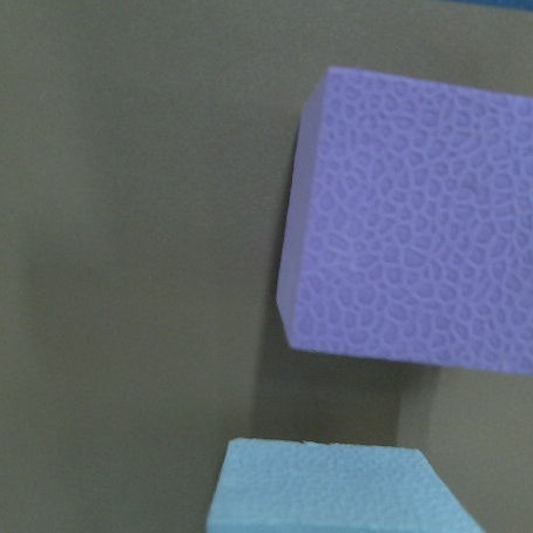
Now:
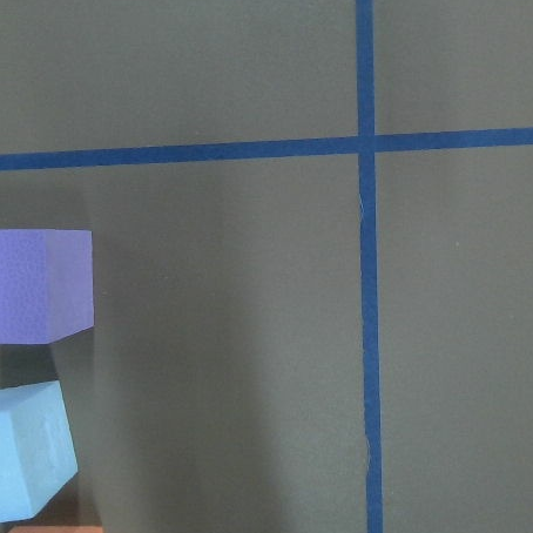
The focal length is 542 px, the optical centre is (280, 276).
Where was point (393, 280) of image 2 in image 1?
out of view
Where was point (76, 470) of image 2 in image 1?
out of view
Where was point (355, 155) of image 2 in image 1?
out of view
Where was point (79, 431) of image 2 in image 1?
hidden
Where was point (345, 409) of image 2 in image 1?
out of view
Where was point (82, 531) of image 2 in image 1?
out of view
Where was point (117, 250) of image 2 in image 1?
hidden
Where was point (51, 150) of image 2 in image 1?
out of view
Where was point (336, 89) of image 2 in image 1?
out of view
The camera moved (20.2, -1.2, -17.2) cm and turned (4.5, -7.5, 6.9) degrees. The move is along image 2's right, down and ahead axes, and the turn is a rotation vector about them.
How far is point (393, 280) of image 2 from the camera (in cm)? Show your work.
Same point in image 1: out of view, so can't triangulate
Estimated depth ~ 33.4 cm
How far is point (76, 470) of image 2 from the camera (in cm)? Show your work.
Same point in image 1: out of view, so can't triangulate
Estimated depth ~ 35.3 cm
